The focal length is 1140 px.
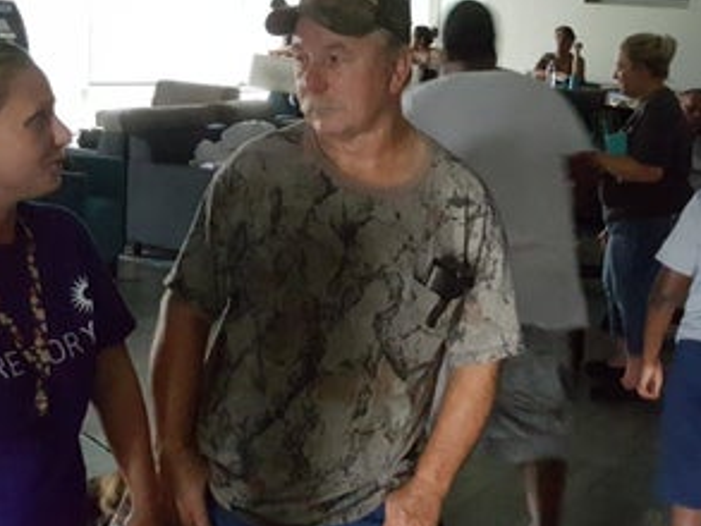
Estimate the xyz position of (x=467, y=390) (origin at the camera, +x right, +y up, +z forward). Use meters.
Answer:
(0.18, -0.19, 1.71)

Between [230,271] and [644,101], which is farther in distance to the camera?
[644,101]

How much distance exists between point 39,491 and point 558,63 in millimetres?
7730

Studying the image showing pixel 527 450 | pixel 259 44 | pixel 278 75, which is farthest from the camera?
pixel 259 44

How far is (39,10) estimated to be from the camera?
1186cm

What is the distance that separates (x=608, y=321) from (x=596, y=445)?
1.41 meters

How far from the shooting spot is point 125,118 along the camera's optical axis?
22.3 ft

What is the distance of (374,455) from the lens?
5.57ft

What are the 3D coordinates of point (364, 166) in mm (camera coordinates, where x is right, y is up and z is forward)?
(22, 140, 1650)

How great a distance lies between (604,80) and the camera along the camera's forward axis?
1558 centimetres

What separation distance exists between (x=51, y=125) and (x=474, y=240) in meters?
0.63

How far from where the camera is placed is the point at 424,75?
868cm

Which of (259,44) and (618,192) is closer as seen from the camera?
(618,192)

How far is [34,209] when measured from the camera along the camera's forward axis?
1.73m

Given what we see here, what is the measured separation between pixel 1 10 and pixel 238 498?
9.69 m

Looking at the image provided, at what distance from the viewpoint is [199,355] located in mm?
1720

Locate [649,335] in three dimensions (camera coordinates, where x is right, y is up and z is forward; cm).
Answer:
(75, -18, 280)

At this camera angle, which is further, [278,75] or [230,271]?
[278,75]

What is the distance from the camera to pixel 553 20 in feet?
52.7

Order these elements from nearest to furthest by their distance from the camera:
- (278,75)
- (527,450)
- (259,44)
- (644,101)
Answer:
1. (527,450)
2. (644,101)
3. (278,75)
4. (259,44)

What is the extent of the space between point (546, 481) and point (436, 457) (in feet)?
4.84

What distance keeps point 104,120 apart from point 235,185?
5624 mm

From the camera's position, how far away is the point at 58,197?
5833mm
